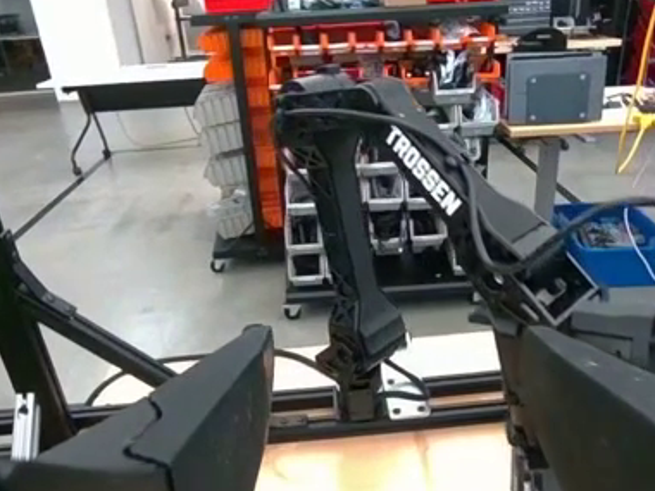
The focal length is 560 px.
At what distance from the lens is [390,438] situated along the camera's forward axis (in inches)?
26.00

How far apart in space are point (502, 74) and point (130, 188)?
9.193 ft

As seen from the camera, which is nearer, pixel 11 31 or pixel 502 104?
pixel 502 104

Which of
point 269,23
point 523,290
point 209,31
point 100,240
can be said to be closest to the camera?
point 523,290

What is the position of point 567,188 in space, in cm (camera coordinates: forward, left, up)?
(331.2, -144.3, 33.9)

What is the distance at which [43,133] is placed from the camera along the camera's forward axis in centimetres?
528.8

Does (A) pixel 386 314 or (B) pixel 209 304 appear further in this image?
(B) pixel 209 304

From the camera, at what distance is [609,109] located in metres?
2.192

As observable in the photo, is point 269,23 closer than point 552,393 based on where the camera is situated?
No

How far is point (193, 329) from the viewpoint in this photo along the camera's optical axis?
232.4 cm

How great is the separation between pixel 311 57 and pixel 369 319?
1.657 meters

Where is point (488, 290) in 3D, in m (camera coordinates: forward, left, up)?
(0.433, -0.126, -0.035)

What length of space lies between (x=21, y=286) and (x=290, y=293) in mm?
1746

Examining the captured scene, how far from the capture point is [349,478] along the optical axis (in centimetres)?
61.3

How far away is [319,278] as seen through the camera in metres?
2.288

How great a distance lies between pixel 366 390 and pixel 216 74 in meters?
2.059

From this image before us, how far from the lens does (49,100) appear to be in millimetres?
5680

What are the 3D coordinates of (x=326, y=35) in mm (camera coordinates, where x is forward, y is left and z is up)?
(2069, 2, 772)

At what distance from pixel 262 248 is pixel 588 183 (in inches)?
81.19

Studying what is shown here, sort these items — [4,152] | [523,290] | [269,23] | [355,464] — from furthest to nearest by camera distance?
[4,152] > [269,23] > [355,464] > [523,290]

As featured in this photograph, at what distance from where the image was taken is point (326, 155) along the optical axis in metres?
0.542

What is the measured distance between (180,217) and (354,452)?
296.7 centimetres

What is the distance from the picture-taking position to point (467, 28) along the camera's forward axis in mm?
2013
